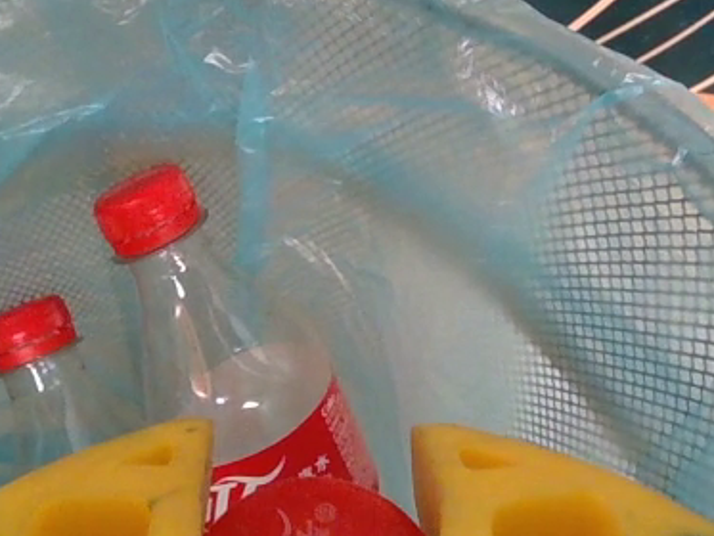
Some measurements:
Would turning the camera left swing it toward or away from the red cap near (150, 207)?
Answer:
Toward.
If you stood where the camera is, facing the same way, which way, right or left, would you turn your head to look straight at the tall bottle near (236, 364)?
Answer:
Left.
